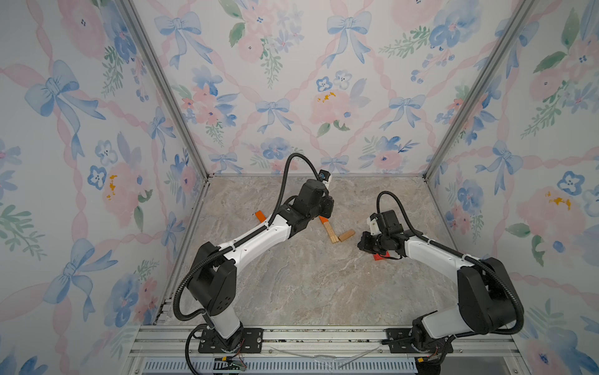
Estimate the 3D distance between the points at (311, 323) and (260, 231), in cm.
45.7
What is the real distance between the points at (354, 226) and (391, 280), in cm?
26.6
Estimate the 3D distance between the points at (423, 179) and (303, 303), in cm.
90.1
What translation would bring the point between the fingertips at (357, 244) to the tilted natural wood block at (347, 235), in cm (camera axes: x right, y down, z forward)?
-2.5, -2.6, 8.3
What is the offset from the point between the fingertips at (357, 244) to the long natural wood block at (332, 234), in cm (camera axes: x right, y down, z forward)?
-9.0, -3.0, 8.2
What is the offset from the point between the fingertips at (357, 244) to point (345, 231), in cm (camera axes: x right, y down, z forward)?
-2.9, -4.1, 10.0
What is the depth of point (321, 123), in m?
1.048
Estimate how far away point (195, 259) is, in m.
0.476
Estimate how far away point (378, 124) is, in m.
1.049
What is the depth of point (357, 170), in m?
1.254
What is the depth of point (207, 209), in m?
1.101
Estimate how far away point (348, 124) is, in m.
1.050
